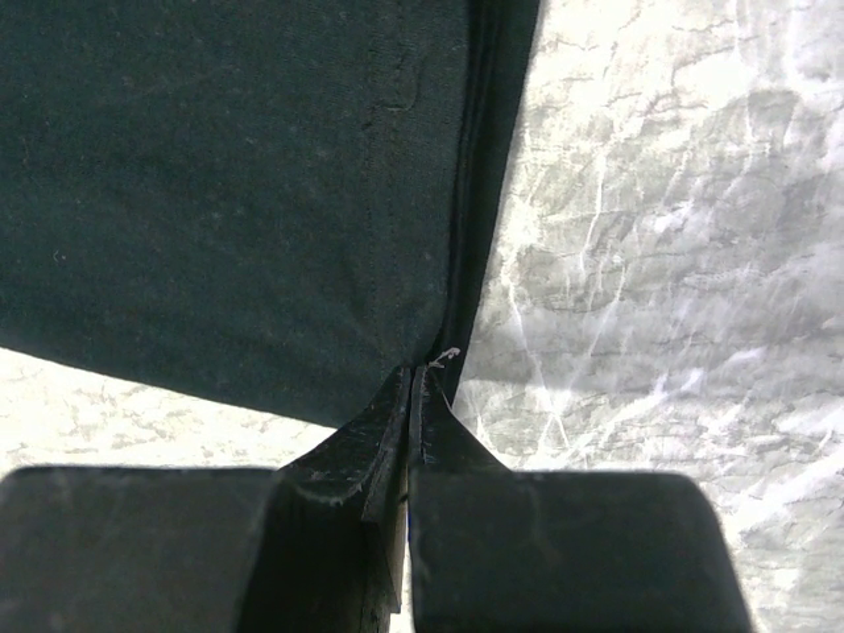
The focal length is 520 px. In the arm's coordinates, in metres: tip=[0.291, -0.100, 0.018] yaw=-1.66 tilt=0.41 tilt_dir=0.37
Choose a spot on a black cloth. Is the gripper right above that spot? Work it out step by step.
Black cloth: pixel (251, 187)
Where the gripper would land: (418, 366)
Gap right in the image: about -0.043 m
Gap up in the image: about 0.052 m
Image right, in the arm's axes = (cos(yaw), sin(yaw)) = (cos(-1.66), sin(-1.66)) = (-0.089, -0.996)
Image up, in the arm's axes = (-sin(yaw), cos(yaw)) = (0.996, -0.089)
Move = gap right * image right + gap up * image up = -0.043 * (-0.089, -0.996) + 0.052 * (0.996, -0.089) = (0.056, 0.038) m
New position = tip + move = (0.291, -0.100) + (0.056, 0.038) = (0.347, -0.062) m
Distance to move = sqrt(0.056^2 + 0.038^2) = 0.068 m
Lined up (within 0.02 m)? 0.068 >= 0.02, so no
